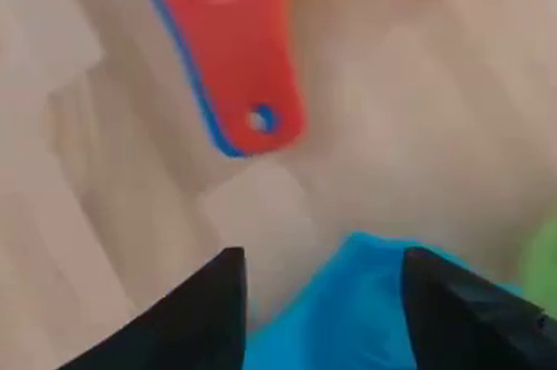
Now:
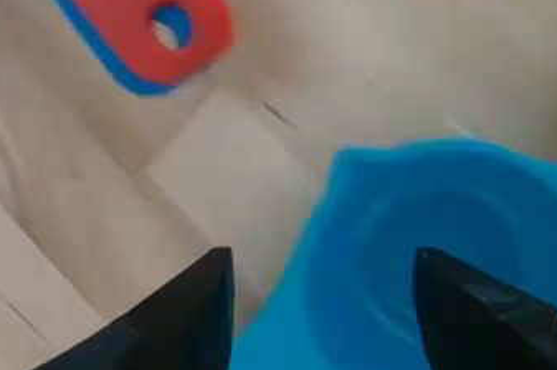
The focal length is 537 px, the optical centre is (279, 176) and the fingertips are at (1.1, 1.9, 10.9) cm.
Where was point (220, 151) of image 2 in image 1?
[258, 200]
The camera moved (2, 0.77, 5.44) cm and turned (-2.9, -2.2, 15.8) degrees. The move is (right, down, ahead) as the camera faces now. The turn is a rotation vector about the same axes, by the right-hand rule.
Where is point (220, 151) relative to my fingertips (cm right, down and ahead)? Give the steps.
Match in image 1: (258, 200)
Lens distortion: small
Corrected for the turn = (258, 200) rotated by (2.9, 2.2, -15.8) degrees = (282, 175)
Disparity in x = 282 - 220 = 62 px
Pixels from centre = 282 - 279 = 3 px
Depth = (focal length * move right - pixels from centre * move ahead) / disparity = (537 * 2 - 3 * 5.44) / 62 = (1074 - 16.32) / 62 = 1057.68 / 62 = 17.1 cm
Right of the camera = (x - centre x) * depth / focal length = (220 - 279) * 17.1 / 537 = -1.9 cm
Down from the camera = (y - centre y) * depth / focal length = (151 - 176) * 17.1 / 537 = -0.8 cm
From the fingertips = (right, down, depth) - fingertips = (-1.9, -0.8, 17.1) - (1.1, 1.9, 10.9) = (-3.0, -2.7, 6.2) cm
Between the fingers? no
